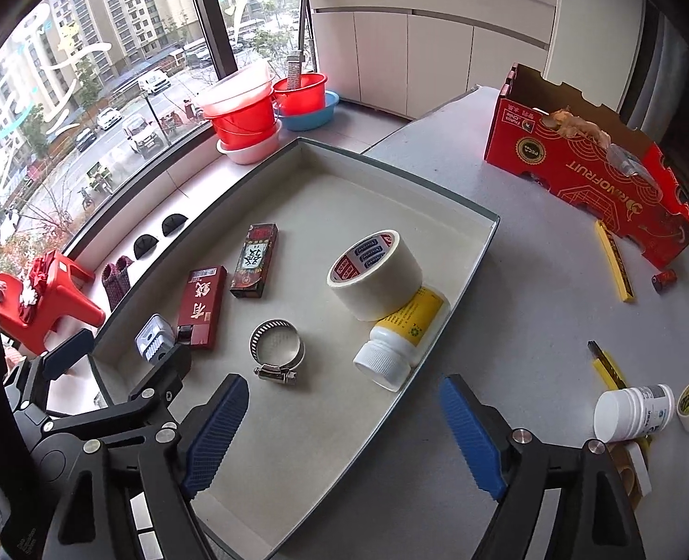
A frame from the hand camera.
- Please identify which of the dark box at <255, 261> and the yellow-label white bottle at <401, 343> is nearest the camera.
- The yellow-label white bottle, it seems.
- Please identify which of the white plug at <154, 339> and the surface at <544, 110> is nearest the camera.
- The white plug at <154, 339>, it seems.
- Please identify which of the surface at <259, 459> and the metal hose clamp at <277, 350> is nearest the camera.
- The surface at <259, 459>, it seems.
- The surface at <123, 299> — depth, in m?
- The surface at <123, 299> sits about 0.18m away.
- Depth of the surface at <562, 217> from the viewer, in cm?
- Roughly 24cm from the viewpoint.
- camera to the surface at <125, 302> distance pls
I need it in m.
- 0.18m or so.
